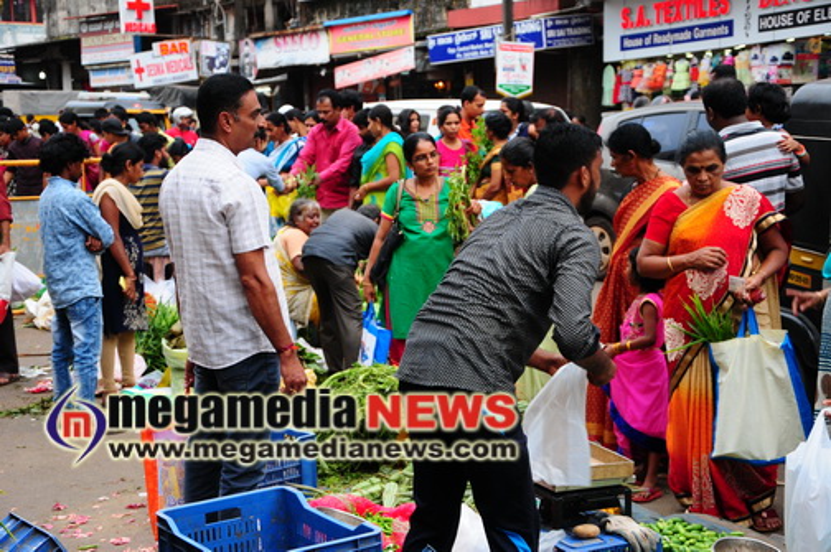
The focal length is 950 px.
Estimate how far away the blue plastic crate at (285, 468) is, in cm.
441.0
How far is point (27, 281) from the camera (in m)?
7.885
